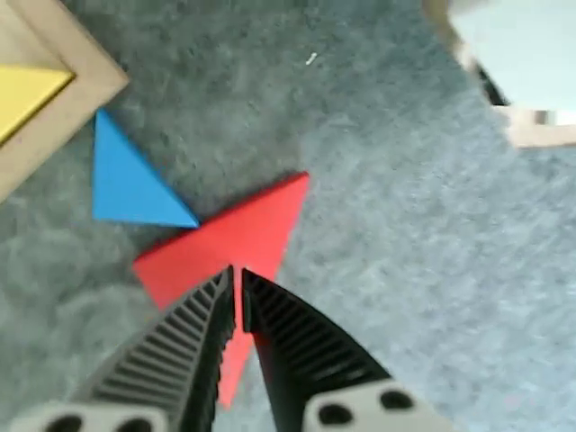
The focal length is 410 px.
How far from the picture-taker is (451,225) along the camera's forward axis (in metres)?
0.163

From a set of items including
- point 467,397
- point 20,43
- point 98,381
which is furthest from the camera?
point 467,397

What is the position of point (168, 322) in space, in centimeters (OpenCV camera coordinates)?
(-2.6, 2.6, 9.7)

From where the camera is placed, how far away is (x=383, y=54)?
0.141 m

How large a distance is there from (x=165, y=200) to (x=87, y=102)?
0.038 m

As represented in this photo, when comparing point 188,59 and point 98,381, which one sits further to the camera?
point 188,59

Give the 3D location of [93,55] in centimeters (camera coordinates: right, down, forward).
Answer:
(-5.6, -4.7, 12.5)

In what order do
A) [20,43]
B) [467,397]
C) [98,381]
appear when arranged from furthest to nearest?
[467,397], [20,43], [98,381]

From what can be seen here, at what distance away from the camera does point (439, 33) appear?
0.465 feet

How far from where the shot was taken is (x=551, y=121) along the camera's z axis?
0.158m

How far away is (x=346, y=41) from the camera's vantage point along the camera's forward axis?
0.138 m

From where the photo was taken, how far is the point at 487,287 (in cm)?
17.4

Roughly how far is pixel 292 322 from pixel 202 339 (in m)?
0.021

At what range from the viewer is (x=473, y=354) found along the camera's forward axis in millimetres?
183

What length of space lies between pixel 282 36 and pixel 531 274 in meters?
0.143

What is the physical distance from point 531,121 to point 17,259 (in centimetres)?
19.2

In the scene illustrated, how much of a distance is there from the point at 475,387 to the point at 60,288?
18.0cm

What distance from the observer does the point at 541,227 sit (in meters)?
0.171

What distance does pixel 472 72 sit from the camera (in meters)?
0.147

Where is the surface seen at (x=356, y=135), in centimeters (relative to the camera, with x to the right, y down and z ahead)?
(2.8, -2.7, 14.6)

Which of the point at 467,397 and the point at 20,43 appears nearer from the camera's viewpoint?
the point at 20,43

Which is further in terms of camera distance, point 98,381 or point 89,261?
point 89,261

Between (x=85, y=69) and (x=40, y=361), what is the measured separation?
105mm
